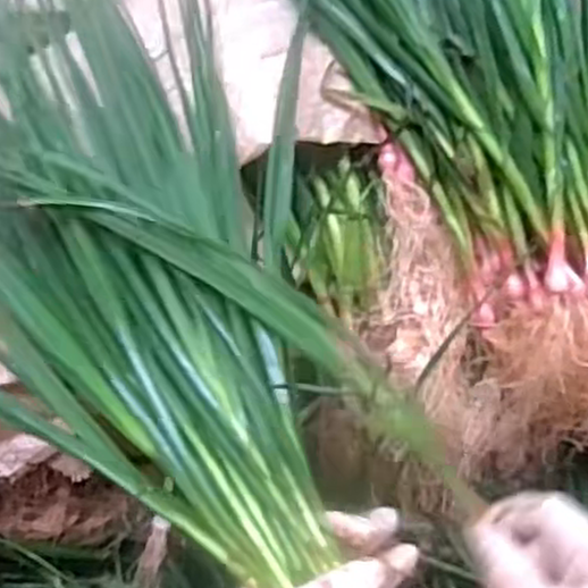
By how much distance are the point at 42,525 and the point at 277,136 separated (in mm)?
368

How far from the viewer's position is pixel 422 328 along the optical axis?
59.4cm

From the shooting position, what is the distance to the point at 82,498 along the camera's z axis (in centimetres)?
69.6

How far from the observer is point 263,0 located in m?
0.599

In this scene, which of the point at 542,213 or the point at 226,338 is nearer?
the point at 226,338

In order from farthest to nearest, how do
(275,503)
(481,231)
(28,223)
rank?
(481,231), (28,223), (275,503)

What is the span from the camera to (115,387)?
47.2 centimetres

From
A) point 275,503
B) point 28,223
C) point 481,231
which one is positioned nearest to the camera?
point 275,503

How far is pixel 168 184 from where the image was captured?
1.726 ft

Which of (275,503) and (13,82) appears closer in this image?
(275,503)

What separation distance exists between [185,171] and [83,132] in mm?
69

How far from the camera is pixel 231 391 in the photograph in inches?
18.10

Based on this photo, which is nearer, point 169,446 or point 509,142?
point 169,446

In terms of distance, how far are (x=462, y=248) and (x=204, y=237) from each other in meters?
0.183

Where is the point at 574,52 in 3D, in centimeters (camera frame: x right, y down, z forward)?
(17.7, -15.1, 58.0)

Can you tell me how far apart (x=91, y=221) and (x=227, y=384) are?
0.123 meters

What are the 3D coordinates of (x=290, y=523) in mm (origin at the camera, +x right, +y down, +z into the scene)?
(-2, 116, 438)

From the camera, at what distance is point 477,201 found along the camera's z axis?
1.879 feet

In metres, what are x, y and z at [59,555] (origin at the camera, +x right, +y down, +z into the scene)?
(-0.193, 0.215, 0.701)

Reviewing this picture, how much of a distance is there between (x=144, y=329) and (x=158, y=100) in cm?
16.1

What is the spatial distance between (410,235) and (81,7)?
26.5 cm

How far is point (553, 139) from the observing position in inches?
21.71

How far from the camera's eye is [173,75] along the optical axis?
1.854 feet
